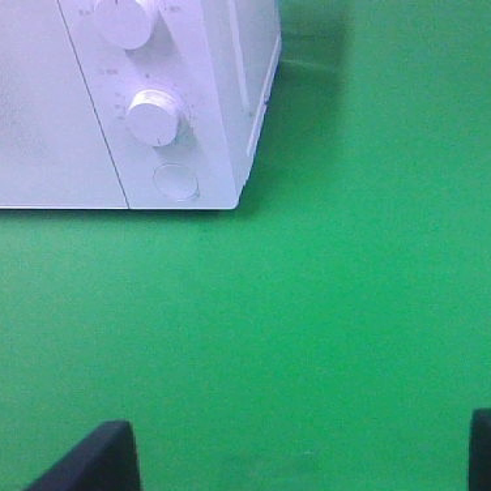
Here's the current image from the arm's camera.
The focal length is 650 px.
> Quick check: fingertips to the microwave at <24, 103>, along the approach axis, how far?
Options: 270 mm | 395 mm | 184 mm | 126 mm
395 mm
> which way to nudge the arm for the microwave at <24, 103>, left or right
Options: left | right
left
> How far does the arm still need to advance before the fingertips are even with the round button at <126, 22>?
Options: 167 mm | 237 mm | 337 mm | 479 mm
337 mm
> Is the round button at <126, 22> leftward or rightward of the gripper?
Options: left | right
left
